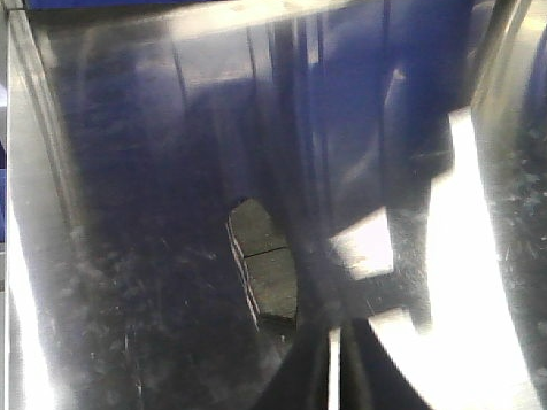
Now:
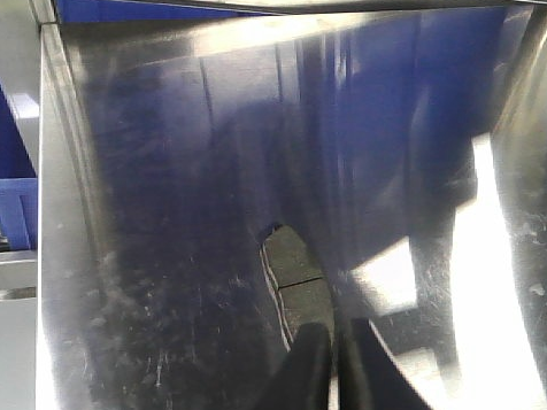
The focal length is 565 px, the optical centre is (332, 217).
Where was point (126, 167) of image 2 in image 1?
[95, 145]
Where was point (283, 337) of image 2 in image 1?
[248, 303]
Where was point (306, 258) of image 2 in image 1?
[270, 229]
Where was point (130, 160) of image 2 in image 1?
[98, 139]
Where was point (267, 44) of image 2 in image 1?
[234, 27]
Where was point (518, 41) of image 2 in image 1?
[483, 22]
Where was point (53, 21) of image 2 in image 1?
[20, 7]
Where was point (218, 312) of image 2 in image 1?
[185, 282]
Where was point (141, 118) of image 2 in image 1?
[110, 99]
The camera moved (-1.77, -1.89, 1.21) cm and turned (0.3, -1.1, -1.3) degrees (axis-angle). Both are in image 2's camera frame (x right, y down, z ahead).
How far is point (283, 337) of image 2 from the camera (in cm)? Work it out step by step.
Match in image 1: (248, 303)
Lens distortion: small
Without the rotation = (248, 303) rotated by (-0.3, 1.1, 1.3) degrees = (257, 304)
Parallax in y = 304 - 337 = -33 px
Pixels from centre = 304 - 217 = 87 px
Depth = (focal length × move down - pixels from centre × move ahead) / parallax = (565 × (-1.89) - 87 × 1.21) / (-33) = (-1067.85 - 105.27) / (-33) = -1173.12 / (-33) = 35.5 cm
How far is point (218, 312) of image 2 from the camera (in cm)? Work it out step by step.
Match in image 1: (185, 282)
Lens distortion: small
Without the rotation = (185, 282) rotated by (-0.3, 1.1, 1.3) degrees = (195, 281)
Parallax in y = 281 - 312 = -31 px
Pixels from centre = 281 - 217 = 64 px
Depth = (focal length × move down - pixels from centre × move ahead) / parallax = (565 × (-1.89) - 64 × 1.21) / (-31) = (-1067.85 - 77.44) / (-31) = -1145.29 / (-31) = 36.9 cm
